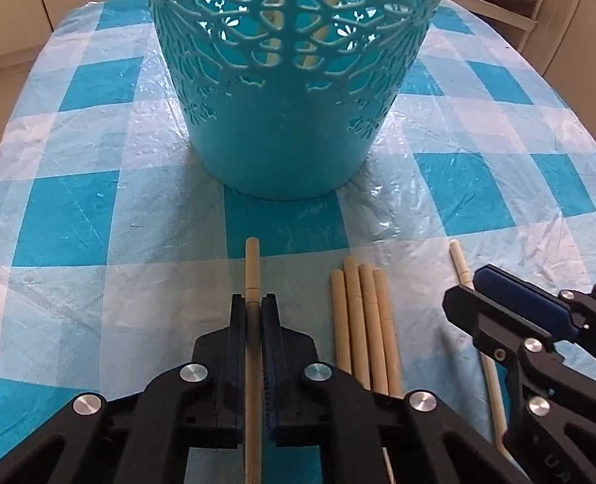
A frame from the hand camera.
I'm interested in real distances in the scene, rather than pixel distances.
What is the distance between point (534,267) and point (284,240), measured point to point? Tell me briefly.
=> Straight line: 0.145 meters.
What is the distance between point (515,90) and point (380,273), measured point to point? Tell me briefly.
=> Straight line: 0.243 meters.
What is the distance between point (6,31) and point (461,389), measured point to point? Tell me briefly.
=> Straight line: 1.397 meters.
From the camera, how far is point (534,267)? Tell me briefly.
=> It's 0.163 meters away.
